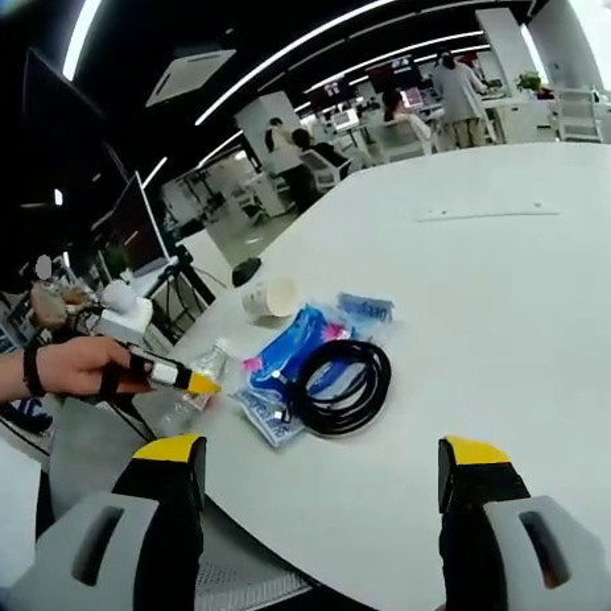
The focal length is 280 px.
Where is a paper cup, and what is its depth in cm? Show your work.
Position in the image: (269, 298)
Edges: (243, 298), (297, 298)
Size in the image = 297 - 243 = 54 px
Real size ≈ 9.3 cm
Depth = focal length * real size / size in the image = 280 * 9.3 / 54 = 48.2 cm
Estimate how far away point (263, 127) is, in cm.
391.3
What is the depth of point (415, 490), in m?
0.179
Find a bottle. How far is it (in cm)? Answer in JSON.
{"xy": [214, 362], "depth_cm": 38.0}
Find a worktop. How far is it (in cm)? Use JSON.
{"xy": [539, 308], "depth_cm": 24.0}
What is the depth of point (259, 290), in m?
0.446
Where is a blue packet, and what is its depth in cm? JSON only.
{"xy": [288, 350], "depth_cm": 34.0}
